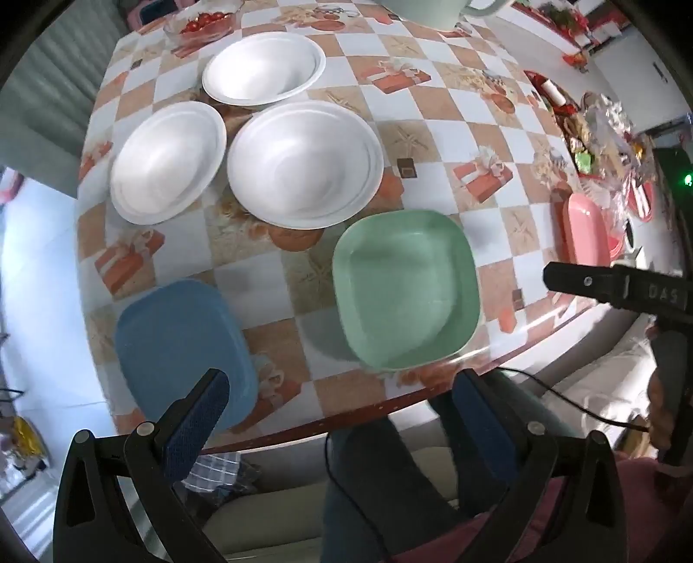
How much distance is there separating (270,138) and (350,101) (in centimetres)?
11.1

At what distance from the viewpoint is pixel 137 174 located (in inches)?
8.00

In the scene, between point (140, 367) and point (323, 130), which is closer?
point (140, 367)

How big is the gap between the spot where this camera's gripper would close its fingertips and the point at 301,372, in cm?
12.7

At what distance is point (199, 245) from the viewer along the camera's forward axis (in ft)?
0.764

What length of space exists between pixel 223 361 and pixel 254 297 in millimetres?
67

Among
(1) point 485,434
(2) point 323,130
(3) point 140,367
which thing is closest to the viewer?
(1) point 485,434

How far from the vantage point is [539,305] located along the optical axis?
286 millimetres

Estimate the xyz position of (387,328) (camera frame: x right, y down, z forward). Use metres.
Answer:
(0.044, 0.032, 0.256)

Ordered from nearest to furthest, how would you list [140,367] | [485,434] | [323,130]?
[485,434]
[140,367]
[323,130]

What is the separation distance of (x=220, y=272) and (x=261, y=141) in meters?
0.135

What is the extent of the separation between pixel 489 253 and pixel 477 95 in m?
0.257

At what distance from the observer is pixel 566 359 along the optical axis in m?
0.937

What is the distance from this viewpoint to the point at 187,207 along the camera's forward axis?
0.757ft

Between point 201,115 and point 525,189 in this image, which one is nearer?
point 201,115

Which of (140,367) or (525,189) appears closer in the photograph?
(140,367)

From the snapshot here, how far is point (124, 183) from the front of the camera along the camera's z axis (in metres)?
0.193

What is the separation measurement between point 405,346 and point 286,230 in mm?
162

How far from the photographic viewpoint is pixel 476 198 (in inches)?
10.75

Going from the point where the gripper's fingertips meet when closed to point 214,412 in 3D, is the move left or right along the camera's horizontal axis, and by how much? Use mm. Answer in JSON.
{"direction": "left", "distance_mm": 49}

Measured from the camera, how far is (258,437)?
238 millimetres

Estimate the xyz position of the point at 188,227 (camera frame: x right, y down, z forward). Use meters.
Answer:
(-0.155, -0.069, 0.231)

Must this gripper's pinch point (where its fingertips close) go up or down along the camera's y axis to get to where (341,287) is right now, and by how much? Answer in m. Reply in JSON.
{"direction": "up", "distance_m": 0.042}

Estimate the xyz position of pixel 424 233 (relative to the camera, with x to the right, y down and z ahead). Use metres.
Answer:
(0.085, -0.064, 0.261)

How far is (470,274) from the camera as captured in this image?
247mm

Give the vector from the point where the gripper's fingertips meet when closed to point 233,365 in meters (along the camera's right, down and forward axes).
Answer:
(-0.096, 0.028, 0.088)

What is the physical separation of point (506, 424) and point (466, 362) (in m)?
0.226
